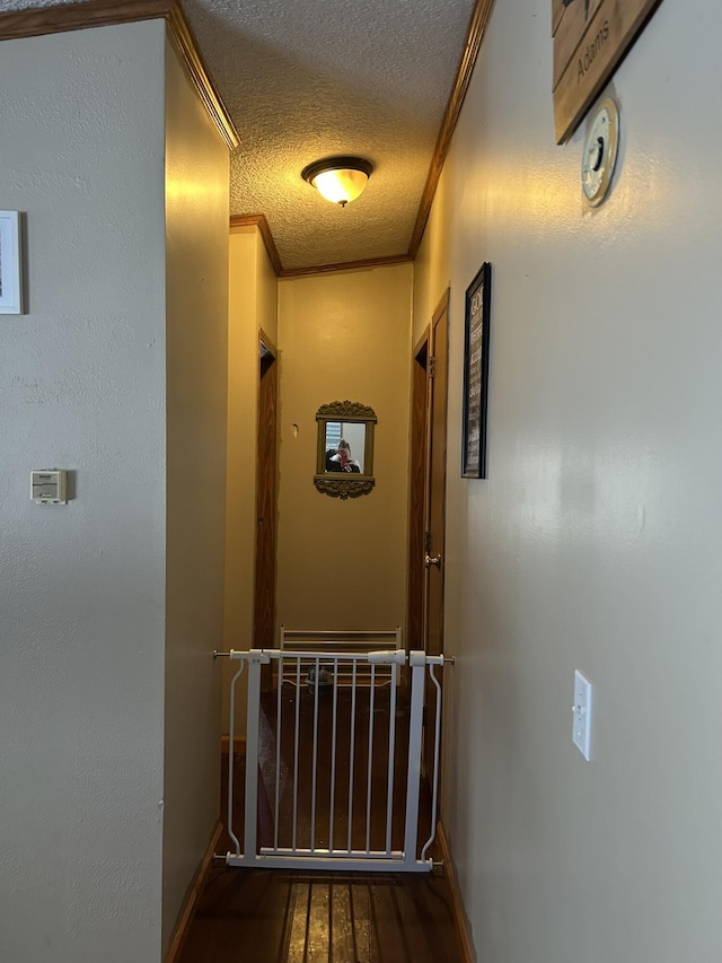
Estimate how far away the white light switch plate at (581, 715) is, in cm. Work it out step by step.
Opposite edges: (583, 674), (581, 755)
Physical size ≈ 11.7 cm
Size in the image = √((583 - 581)² + (755 - 674)²) = 81 px
Focal length ≈ 600 px
Distance from the camera = focal length · physical size / size in the image = 600 · 11.7 / 81 = 86.7 cm
